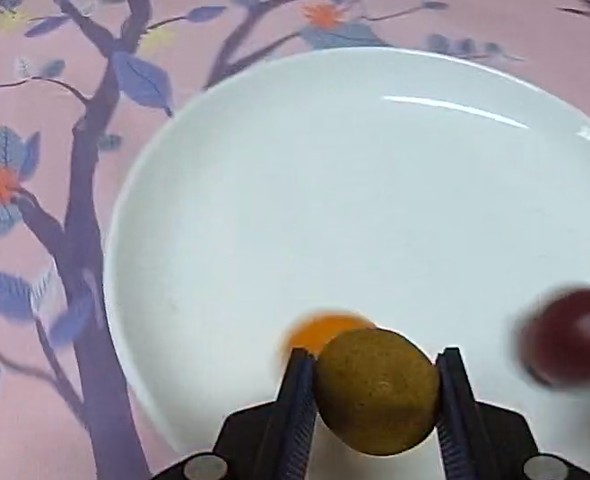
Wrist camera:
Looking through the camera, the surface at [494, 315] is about 22.1 centimetres away.
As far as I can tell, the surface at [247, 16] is 33.9 centimetres from the camera.
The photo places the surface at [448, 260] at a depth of 23.8 centimetres.
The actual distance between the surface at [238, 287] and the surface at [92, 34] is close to 21.2 centimetres.
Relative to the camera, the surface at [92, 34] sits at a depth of 32.4 centimetres.
